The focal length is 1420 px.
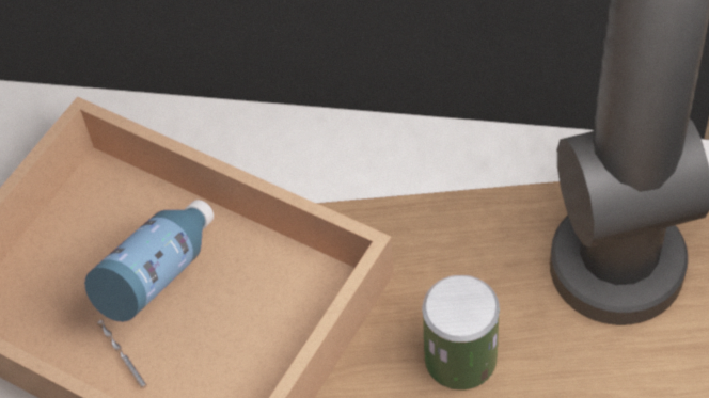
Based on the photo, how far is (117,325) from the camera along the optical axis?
1.496 m

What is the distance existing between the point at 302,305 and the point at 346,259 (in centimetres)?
6.9

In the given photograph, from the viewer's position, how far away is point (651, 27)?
1.137 meters

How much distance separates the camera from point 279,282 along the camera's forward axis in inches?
59.64

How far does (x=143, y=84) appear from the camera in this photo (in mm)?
1953

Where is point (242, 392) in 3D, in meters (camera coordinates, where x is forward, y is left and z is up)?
(1.443, 0.113, -0.197)

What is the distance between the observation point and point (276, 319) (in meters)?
1.489

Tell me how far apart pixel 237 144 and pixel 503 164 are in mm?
304

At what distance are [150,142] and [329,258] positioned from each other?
0.764 ft

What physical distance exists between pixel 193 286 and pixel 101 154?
0.215 meters

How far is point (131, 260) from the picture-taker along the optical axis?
141.0 cm

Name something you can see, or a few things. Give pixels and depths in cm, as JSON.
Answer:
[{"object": "can", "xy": [460, 332], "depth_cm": 134.5}, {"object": "bottle", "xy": [147, 261], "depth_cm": 142.0}]

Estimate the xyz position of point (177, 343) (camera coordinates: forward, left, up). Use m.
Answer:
(1.480, 0.184, -0.150)

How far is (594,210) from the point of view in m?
1.311

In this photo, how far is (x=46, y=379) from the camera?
4.553ft
